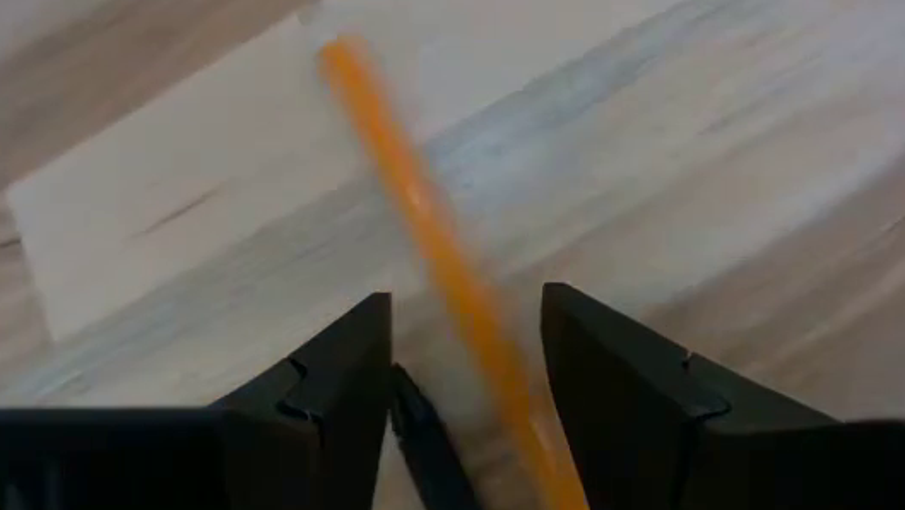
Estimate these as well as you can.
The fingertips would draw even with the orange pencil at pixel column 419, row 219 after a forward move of 0.017 m.
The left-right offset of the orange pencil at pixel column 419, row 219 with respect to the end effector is 0.011 m left.
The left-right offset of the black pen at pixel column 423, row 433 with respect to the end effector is 0.010 m left.
